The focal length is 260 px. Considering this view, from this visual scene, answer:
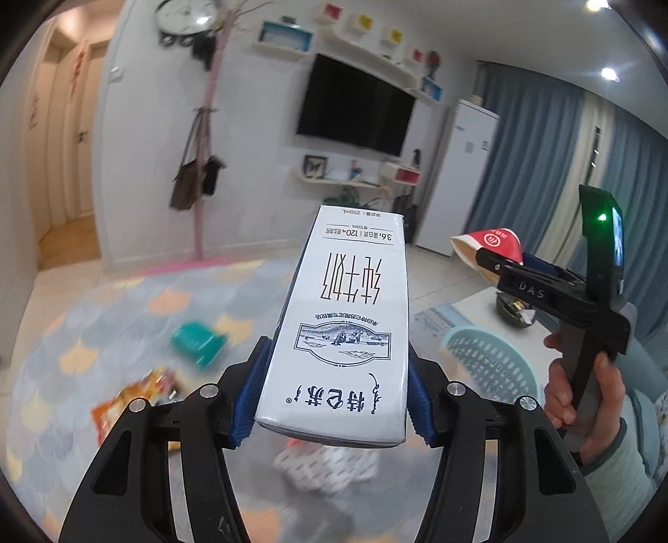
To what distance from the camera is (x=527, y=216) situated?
207.0 cm

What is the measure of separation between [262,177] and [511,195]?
2446 mm

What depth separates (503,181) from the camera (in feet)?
7.243

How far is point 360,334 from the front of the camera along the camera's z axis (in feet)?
0.329

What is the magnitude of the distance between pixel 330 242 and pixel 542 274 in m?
0.159

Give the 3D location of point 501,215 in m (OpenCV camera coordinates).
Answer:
(1.826, -0.675, 2.330)

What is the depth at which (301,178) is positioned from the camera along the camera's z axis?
1.723 meters

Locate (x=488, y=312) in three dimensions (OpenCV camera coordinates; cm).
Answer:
(75.6, 17.5, 109.5)

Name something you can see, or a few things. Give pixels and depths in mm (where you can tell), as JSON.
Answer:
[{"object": "white milk carton", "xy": [347, 318], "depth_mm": 106}, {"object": "teal packet", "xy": [198, 343], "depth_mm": 219}, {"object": "orange snack bag", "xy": [138, 389], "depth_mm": 166}, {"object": "white dotted wrapper", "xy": [326, 464], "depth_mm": 174}, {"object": "cup", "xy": [489, 247]}, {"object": "patterned tablecloth", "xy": [105, 318]}]

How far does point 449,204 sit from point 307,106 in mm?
1720

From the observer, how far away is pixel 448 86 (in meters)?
2.000

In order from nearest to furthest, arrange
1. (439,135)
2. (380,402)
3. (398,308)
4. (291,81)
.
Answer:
(380,402) < (398,308) < (291,81) < (439,135)

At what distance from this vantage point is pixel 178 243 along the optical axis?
151.5cm

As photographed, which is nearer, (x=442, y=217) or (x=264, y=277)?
(x=264, y=277)

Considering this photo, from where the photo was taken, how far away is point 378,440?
7.2 cm

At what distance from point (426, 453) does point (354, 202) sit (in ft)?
6.817

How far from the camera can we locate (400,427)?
7.5cm

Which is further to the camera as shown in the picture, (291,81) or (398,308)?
(291,81)
